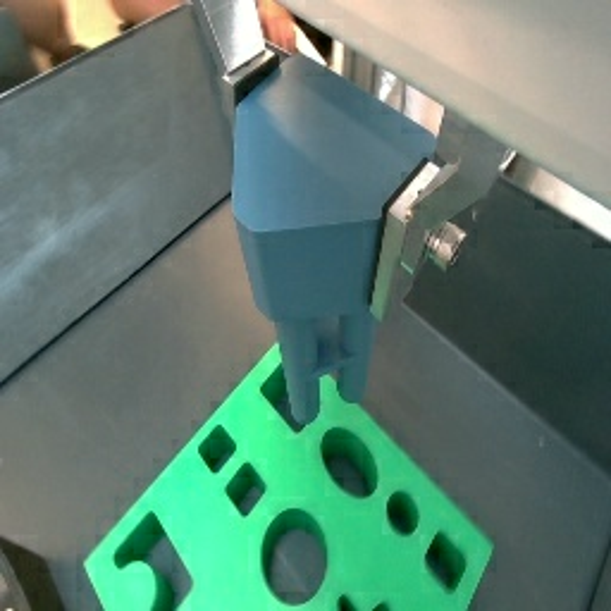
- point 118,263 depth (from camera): 486 mm
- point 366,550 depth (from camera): 291 mm
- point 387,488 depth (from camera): 312 mm
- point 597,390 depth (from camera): 331 mm
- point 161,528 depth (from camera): 329 mm
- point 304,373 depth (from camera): 189 mm
